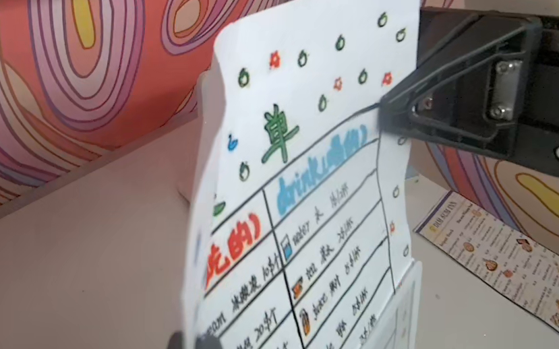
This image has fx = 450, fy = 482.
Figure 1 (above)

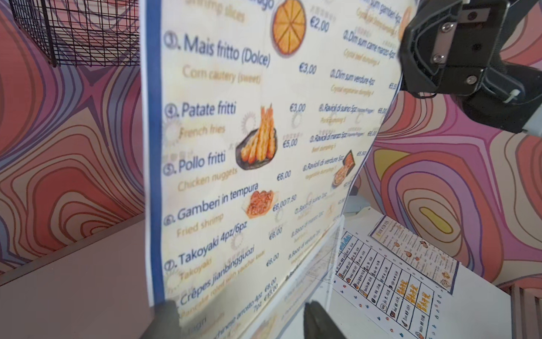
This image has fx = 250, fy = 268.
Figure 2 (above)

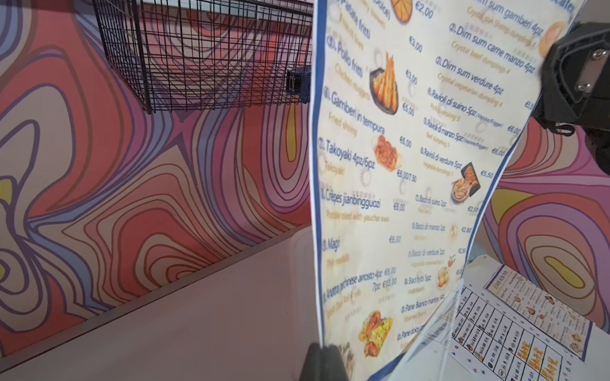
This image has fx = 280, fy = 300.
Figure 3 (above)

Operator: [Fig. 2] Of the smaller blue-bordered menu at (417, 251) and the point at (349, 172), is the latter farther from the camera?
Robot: no
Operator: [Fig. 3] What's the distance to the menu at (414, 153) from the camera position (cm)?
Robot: around 15.8 centimeters
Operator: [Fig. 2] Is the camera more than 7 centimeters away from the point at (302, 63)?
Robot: yes
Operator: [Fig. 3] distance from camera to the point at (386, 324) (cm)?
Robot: around 16.1 centimeters
